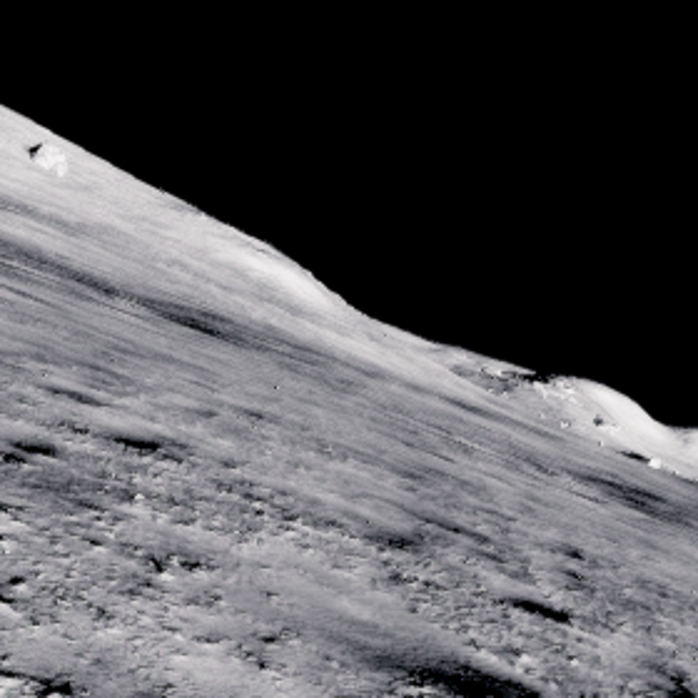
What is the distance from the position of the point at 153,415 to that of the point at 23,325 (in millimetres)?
3103

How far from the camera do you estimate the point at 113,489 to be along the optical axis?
177 inches

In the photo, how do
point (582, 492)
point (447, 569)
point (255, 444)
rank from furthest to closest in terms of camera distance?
1. point (582, 492)
2. point (255, 444)
3. point (447, 569)

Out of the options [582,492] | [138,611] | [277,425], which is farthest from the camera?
[582,492]

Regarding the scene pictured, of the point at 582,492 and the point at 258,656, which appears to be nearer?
the point at 258,656

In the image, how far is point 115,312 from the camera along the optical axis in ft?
52.8

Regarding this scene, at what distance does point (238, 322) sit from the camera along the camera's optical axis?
35.3m

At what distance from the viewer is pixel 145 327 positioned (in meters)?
15.6

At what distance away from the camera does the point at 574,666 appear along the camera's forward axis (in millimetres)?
5091

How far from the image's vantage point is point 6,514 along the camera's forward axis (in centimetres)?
343

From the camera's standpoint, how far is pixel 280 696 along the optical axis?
9.53ft

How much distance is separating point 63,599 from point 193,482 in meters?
2.62

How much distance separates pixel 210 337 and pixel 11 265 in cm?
526

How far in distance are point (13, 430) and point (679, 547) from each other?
14.5m

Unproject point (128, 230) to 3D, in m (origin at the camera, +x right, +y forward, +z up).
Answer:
(-18.24, 65.05, 9.50)

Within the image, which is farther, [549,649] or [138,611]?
[549,649]

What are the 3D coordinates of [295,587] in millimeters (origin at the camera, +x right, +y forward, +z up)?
(-296, 4236, -1303)

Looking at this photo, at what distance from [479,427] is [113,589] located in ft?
94.3

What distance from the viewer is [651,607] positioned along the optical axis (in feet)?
27.6

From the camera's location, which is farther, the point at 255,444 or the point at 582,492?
the point at 582,492

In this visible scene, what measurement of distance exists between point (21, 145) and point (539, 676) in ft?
258

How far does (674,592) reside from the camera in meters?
10.1

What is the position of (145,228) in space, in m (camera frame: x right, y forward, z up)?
(-18.17, 70.50, 10.44)
